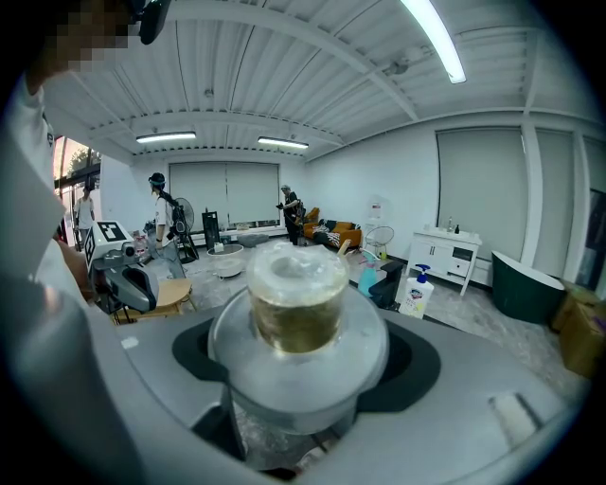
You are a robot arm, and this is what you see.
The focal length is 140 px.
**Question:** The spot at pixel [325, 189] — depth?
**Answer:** 4.4 m

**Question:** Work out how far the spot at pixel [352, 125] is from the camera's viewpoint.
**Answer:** 2.6 m

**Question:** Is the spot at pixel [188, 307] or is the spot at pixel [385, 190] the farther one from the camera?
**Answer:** the spot at pixel [385, 190]

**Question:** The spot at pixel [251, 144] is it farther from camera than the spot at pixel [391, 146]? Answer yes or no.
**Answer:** yes

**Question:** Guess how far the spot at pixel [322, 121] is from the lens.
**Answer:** 2.5 m

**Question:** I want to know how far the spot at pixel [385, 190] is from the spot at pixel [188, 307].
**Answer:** 4.0 m

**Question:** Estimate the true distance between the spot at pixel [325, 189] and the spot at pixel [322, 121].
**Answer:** 2.1 m

